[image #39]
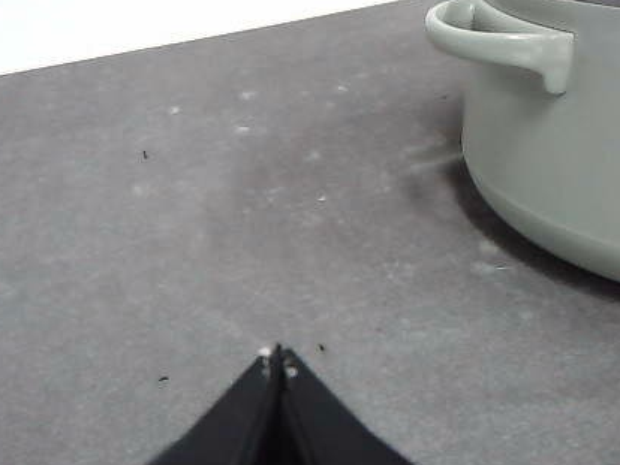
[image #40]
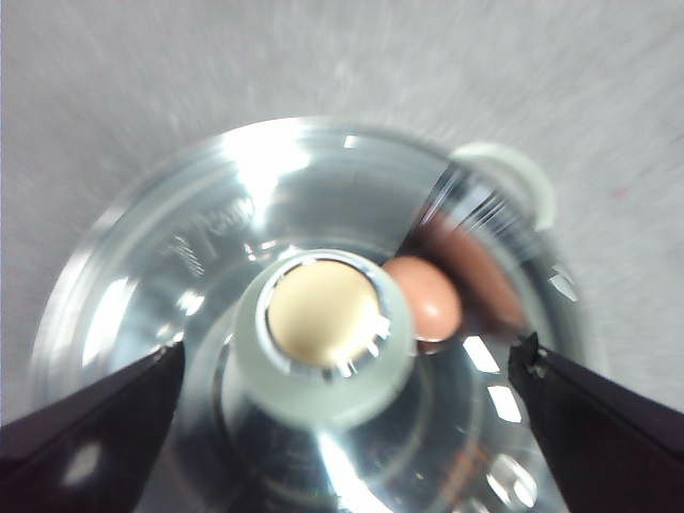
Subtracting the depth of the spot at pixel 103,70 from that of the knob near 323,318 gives -0.268 m.
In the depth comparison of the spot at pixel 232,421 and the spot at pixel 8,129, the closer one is the spot at pixel 232,421.
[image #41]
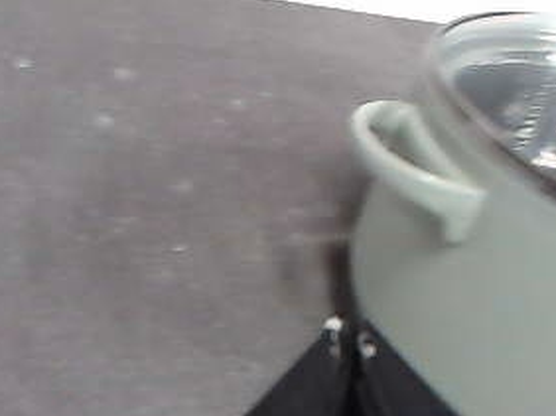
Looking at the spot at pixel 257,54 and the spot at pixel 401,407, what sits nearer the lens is the spot at pixel 401,407.
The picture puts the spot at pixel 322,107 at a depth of 0.657 m.
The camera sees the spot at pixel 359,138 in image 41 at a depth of 0.344 m.
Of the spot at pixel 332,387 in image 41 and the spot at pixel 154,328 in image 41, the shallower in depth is the spot at pixel 332,387 in image 41.
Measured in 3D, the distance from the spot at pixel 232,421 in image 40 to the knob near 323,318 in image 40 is 0.167 m.
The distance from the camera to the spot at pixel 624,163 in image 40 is 0.436 m.
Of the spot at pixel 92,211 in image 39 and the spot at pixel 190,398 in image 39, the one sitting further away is the spot at pixel 92,211 in image 39.
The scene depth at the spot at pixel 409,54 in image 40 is 0.468 m.
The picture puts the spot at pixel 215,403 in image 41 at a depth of 0.383 m.
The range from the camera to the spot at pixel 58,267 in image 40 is 0.383 m.
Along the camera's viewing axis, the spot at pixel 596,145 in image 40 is 0.442 m out.
